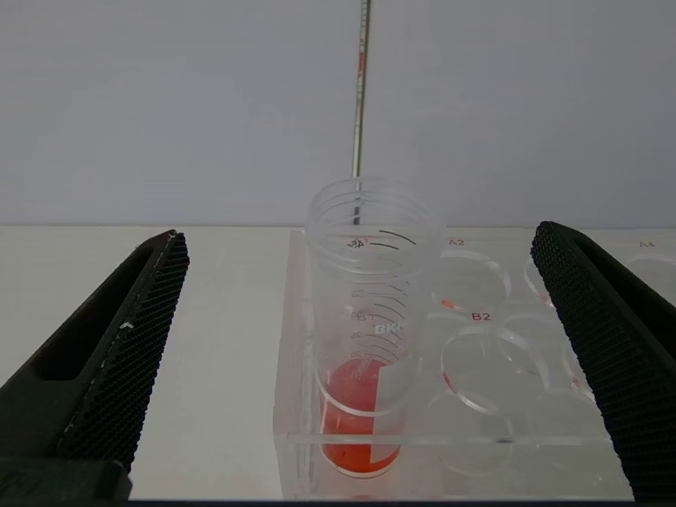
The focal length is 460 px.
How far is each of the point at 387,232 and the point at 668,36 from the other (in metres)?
0.169

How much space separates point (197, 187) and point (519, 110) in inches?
7.33

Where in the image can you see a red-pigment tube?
(367,331)

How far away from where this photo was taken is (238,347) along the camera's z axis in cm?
22.0

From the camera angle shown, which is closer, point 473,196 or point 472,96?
point 472,96

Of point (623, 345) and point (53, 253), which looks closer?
point (623, 345)

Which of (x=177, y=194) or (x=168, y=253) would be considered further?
(x=177, y=194)

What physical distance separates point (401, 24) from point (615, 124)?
0.133 metres

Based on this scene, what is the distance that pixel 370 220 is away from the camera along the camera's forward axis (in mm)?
284

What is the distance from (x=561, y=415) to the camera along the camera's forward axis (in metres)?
0.179

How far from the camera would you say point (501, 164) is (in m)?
0.269

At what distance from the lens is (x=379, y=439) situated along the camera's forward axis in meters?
0.120

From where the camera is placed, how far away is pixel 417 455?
169 millimetres

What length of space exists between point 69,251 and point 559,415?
0.271 meters

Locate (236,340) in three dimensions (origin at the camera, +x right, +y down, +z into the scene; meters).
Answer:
(-0.050, 0.043, 0.223)

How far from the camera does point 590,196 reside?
0.936 ft

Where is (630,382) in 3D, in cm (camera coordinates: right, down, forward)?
(5.3, 2.3, 8.4)

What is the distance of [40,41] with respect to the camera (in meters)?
0.217
